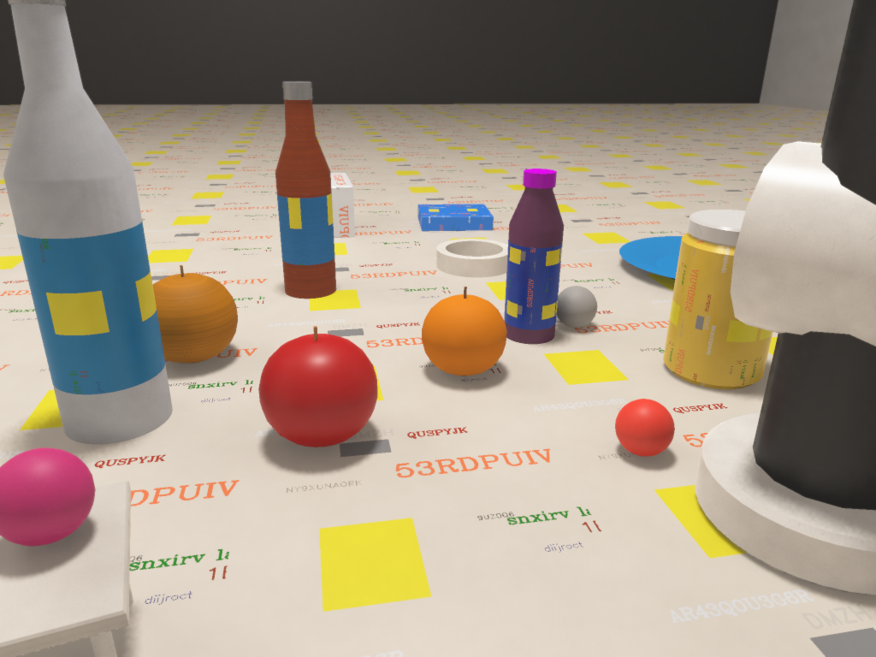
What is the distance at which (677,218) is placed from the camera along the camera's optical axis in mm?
1154

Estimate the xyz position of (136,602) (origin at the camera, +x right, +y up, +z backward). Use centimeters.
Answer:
(-15.3, -13.9, -33.7)

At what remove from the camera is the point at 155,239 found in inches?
38.96

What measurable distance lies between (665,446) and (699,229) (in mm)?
187

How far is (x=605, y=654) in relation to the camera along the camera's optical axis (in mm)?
311

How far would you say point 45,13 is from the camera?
390 mm

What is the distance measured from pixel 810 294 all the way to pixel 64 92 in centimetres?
44.0

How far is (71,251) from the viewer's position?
0.419 meters

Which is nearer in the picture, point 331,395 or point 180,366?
point 331,395

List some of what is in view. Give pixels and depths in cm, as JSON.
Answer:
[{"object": "box", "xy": [455, 217], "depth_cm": 104.7}, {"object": "ball", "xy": [644, 427], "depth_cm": 44.4}]

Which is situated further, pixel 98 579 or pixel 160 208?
pixel 160 208

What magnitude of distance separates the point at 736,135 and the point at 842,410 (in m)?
2.361

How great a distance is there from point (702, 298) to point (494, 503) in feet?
0.837

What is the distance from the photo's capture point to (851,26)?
0.313m

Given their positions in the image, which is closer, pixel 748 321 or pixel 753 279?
pixel 753 279

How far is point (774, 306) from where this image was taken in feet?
1.134

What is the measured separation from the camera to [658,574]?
35.9cm

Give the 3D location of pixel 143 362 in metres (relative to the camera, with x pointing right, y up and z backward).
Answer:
(-0.209, -0.024, -0.470)
